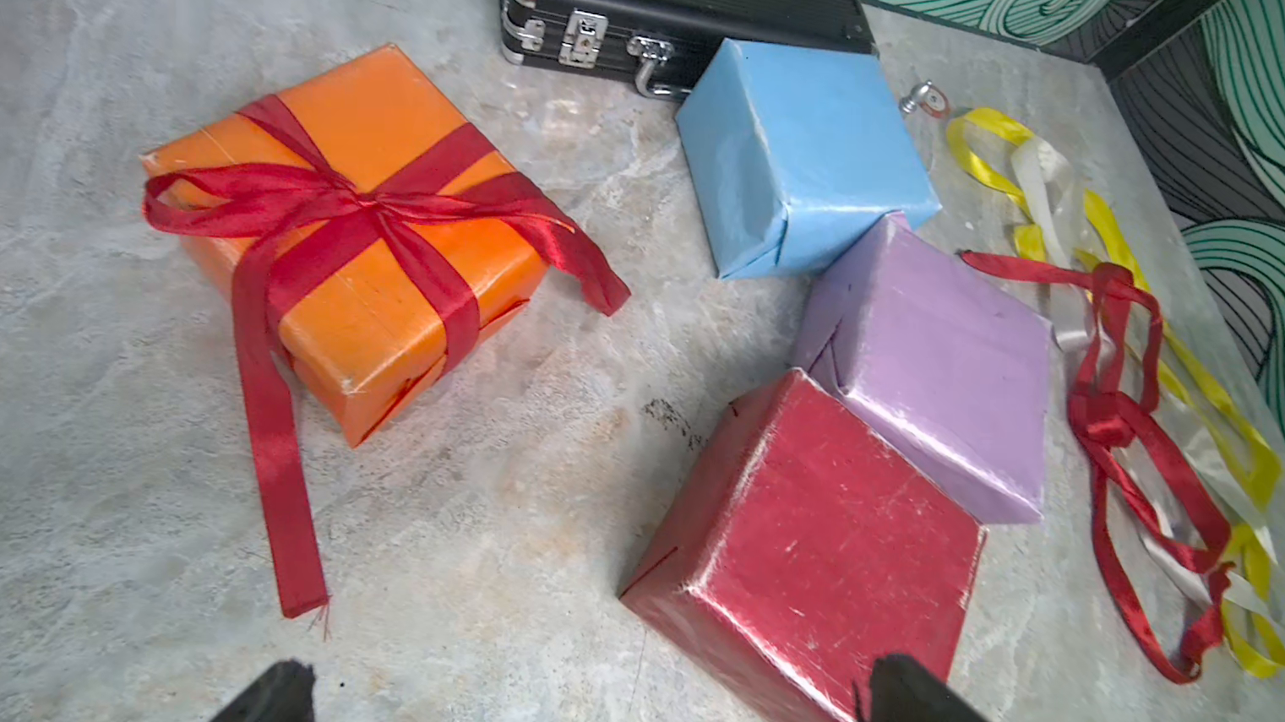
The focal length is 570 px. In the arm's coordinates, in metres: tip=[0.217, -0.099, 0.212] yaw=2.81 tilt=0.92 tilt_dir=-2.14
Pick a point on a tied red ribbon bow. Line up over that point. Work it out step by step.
Tied red ribbon bow: pixel (354, 202)
Spot straight below the gripper: (467, 639)
Gap right in the image: about -0.071 m
Gap up in the image: about 0.165 m
Image right, in the arm's axes = (cos(yaw), sin(yaw)) = (cos(2.81), sin(2.81)) = (-0.946, 0.326)
Image up, in the arm's axes = (-sin(yaw), cos(yaw)) = (-0.326, -0.946)
Move = gap right * image right + gap up * image up = -0.071 * (-0.946, 0.326) + 0.165 * (-0.326, -0.946) = (0.013, -0.179) m
Target = tip + move = (0.217, -0.099) + (0.013, -0.179) = (0.230, -0.278) m
Distance to move = sqrt(0.013^2 + (-0.179)^2) = 0.179 m
Lined up already (within 0.02 m)? 0.179 >= 0.02, so no
